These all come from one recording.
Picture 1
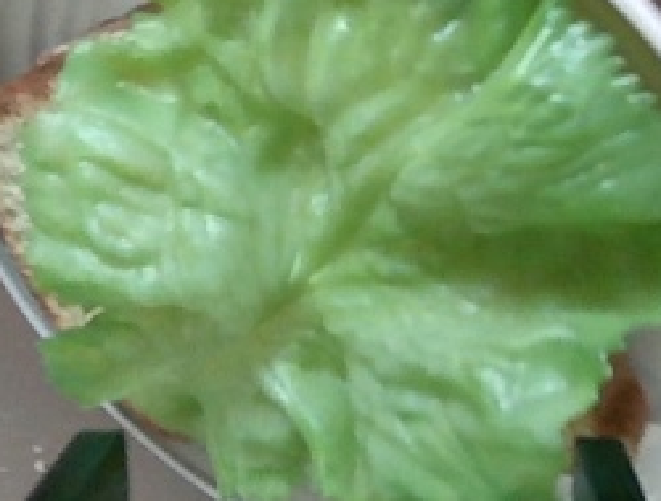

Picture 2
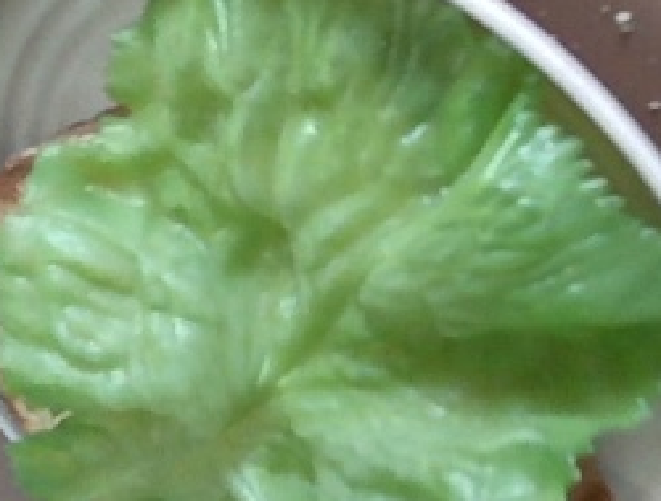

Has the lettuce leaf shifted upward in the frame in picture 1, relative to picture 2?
Yes
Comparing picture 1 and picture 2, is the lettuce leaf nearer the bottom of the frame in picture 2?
Yes
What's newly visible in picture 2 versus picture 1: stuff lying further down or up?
Up
